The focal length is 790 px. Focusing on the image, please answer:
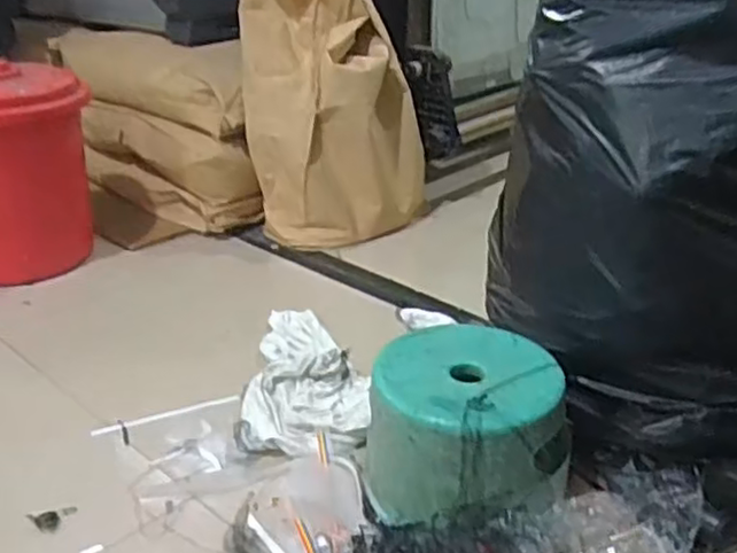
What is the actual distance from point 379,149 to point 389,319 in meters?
0.45

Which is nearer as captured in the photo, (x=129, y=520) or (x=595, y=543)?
(x=595, y=543)

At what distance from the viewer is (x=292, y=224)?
169.0 centimetres

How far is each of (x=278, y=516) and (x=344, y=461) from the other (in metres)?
0.12

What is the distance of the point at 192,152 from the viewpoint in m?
1.73

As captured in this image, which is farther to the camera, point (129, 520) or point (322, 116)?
point (322, 116)

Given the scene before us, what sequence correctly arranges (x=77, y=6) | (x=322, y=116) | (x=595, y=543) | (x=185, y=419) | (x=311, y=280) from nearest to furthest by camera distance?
(x=595, y=543)
(x=185, y=419)
(x=311, y=280)
(x=322, y=116)
(x=77, y=6)

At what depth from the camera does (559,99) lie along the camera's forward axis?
984 mm

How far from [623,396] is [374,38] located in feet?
3.20

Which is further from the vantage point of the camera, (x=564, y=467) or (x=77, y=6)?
(x=77, y=6)

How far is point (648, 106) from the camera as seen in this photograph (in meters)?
0.92

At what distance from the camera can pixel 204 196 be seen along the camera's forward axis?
5.696 ft

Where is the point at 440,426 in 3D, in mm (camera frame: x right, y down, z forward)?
(78, 163, 859)

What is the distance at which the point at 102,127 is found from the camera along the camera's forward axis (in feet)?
6.05

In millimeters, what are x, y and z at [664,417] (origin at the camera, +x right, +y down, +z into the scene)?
(365, 174, 972)

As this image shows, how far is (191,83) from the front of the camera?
5.661ft

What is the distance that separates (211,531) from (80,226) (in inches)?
35.30

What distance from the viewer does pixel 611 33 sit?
937mm

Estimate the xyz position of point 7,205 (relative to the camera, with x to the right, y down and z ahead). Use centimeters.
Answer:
(-68.1, -13.3, 148.6)

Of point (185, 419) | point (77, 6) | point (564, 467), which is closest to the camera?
point (564, 467)

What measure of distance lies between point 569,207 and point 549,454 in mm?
304

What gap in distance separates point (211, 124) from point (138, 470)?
865mm

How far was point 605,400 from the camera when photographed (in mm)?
1026
